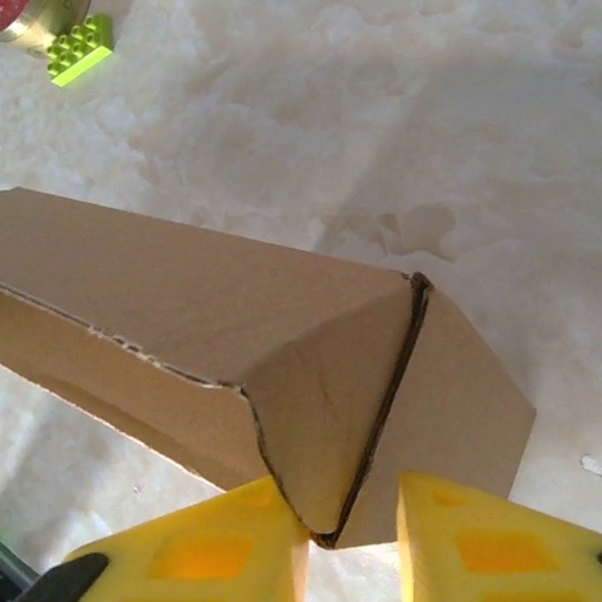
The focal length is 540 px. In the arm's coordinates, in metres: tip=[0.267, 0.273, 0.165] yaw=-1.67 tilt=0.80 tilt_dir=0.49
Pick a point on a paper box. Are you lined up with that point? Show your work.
Paper box: pixel (186, 330)
Going straight down, the gripper lands at: (354, 497)
Error right in the image ~ -0.013 m
Error up in the image ~ 0.027 m
Image right, in the arm's axes = (cos(yaw), sin(yaw)) = (cos(-1.67), sin(-1.67)) = (-0.099, -0.995)
Image up, in the arm's axes = (-sin(yaw), cos(yaw)) = (0.995, -0.099)
Move = error right * image right + error up * image up = -0.013 * (-0.099, -0.995) + 0.027 * (0.995, -0.099) = (0.028, 0.010) m
Goal = tip + move = (0.267, 0.273) + (0.028, 0.010) = (0.295, 0.283) m
Distance to move = sqrt(0.028**2 + 0.010**2) = 0.030 m
Lined up (within 0.02 m)? 0.030 >= 0.02, so no
